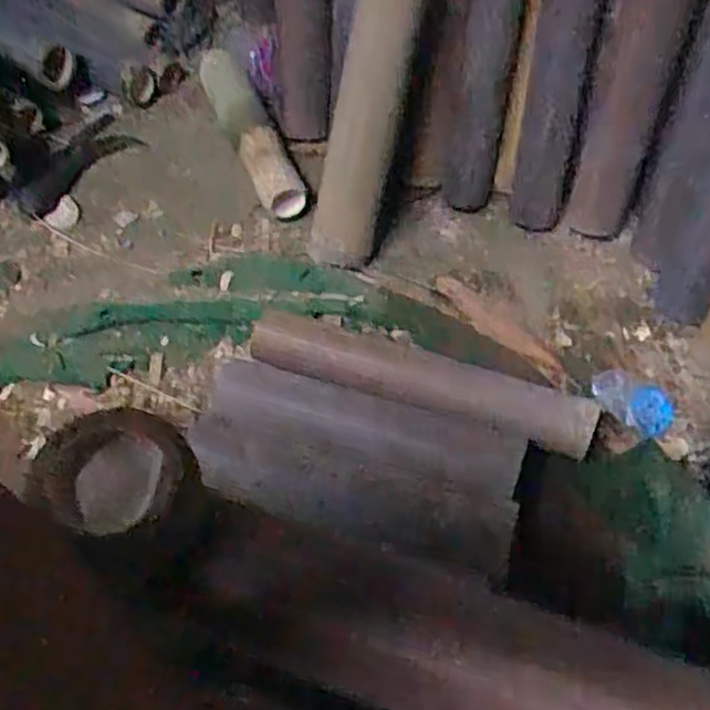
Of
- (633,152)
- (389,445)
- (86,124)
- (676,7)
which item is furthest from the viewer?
(86,124)

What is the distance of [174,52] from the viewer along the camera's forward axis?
4.013ft

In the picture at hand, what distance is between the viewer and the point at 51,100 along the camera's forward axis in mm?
1135

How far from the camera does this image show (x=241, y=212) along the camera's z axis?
1068mm

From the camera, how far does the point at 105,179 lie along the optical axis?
109.1 centimetres

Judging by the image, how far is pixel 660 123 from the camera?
86.6 cm

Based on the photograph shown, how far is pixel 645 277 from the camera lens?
98.5 centimetres

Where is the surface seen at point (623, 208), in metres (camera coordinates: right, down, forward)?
(0.361, -0.197, 1.016)

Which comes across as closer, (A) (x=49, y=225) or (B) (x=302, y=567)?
(B) (x=302, y=567)

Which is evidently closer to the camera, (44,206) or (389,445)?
(389,445)

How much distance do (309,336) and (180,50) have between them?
0.621 m

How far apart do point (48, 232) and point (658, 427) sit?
0.808 m

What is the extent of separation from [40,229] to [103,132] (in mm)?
216

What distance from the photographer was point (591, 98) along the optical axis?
2.799 ft

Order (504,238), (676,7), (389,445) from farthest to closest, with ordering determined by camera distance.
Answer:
1. (504,238)
2. (389,445)
3. (676,7)

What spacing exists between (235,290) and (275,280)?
0.053 metres

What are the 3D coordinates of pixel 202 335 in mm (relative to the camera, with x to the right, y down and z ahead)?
(-186, -24, 923)

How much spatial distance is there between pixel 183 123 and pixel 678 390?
800mm

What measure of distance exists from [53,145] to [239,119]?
0.273 m

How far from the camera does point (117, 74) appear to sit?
45.10 inches

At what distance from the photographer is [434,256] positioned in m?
1.062

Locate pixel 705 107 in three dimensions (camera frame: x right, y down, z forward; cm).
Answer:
(38.1, -26.9, 82.1)

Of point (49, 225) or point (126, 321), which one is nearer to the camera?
point (126, 321)
